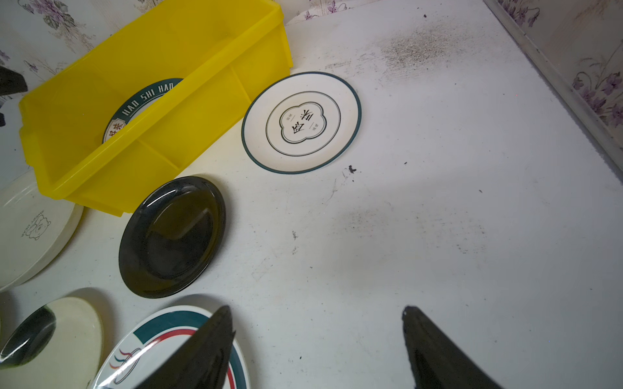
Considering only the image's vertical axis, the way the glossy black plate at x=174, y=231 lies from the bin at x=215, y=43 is down.
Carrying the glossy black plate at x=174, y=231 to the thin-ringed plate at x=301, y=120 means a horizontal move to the right in the frame.
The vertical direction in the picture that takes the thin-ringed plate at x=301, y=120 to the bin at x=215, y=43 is up.
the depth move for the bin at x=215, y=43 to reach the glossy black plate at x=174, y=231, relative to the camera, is closer
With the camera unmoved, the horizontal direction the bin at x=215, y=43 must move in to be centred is right.
